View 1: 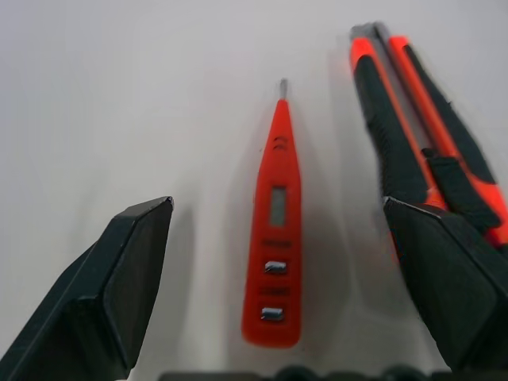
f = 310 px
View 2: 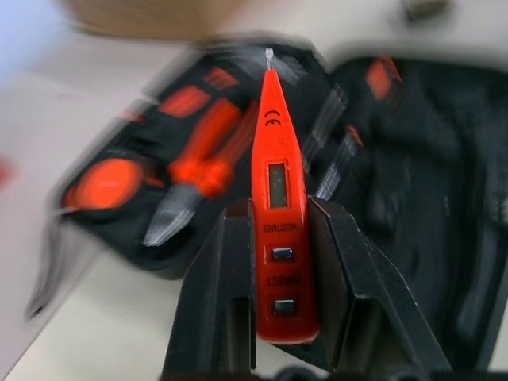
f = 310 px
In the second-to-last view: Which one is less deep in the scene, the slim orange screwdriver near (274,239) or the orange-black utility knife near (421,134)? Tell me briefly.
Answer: The slim orange screwdriver, by the look of it.
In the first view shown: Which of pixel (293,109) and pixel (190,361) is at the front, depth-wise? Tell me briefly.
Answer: Going with pixel (190,361).
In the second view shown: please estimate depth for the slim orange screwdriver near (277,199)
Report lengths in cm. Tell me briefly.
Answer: 8.9 cm from the camera.
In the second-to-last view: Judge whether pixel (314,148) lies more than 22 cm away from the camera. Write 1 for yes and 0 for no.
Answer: 0
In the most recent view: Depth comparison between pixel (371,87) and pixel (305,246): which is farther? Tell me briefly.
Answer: I think pixel (371,87).
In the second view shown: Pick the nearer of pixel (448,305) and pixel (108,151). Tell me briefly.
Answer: The nearer one is pixel (448,305).
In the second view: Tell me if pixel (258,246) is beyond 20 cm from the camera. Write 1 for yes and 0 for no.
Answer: 0
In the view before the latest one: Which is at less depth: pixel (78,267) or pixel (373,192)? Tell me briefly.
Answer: That's pixel (78,267).
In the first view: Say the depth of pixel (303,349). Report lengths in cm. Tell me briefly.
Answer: Maybe 9.2 cm.
